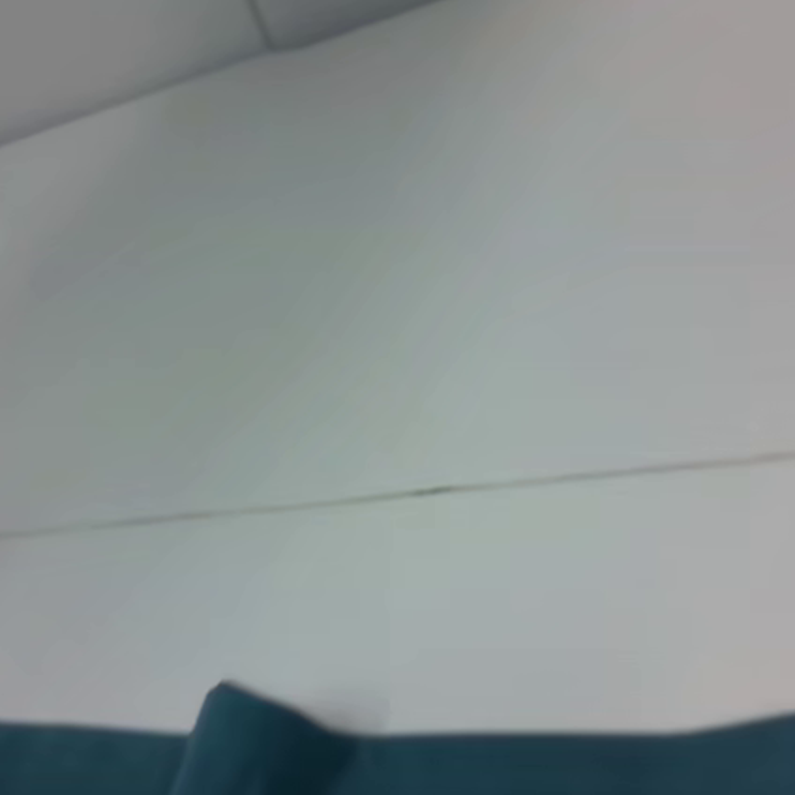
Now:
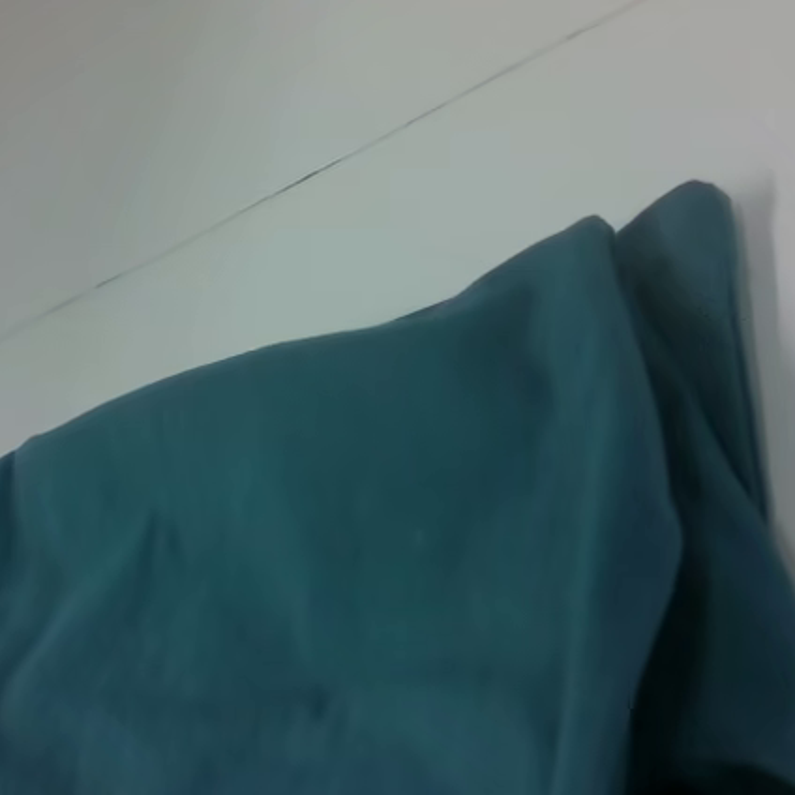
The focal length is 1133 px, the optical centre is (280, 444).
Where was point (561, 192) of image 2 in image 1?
[739, 627]
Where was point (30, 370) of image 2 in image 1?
[75, 583]
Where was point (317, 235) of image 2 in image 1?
[438, 561]
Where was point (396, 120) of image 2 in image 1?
[549, 469]
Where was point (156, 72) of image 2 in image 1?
[287, 316]
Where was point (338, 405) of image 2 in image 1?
[434, 779]
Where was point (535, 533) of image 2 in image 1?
out of view
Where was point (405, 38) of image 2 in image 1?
[572, 385]
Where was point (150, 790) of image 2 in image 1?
out of view
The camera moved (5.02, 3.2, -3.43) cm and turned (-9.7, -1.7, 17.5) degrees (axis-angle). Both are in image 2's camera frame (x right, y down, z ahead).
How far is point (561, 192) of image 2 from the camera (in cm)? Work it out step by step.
Same point in image 1: (739, 627)
Lens distortion: small
With the camera's turn undone = (739, 627) rotated by (9.7, 1.7, -17.5) degrees = (782, 285)
Parallax in x = 782 − 561 = 221 px
Pixels from centre = 782 − 280 = 502 px
Depth = (focal length × move right − pixels from centre × move ahead) ÷ parallax = (1133 × 5.02 − 502 × (-3.43)) ÷ 221 = (5687.66 − (-1721.86)) ÷ 221 = 7409.52 ÷ 221 = 33.5 cm
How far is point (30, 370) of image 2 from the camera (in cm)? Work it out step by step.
Same point in image 1: (75, 583)
Lens distortion: small
With the camera's turn undone = (75, 583) rotated by (9.7, 1.7, -17.5) degrees = (133, 442)
Parallax in x = 133 − 30 = 103 px
Pixels from centre = 133 − 280 = -147 px
Depth = (focal length × move right − pixels from centre × move ahead) ÷ parallax = (1133 × 5.02 − (-147) × (-3.43)) ÷ 103 = (5687.66 − 504.21) ÷ 103 = 5183.45 ÷ 103 = 50.3 cm
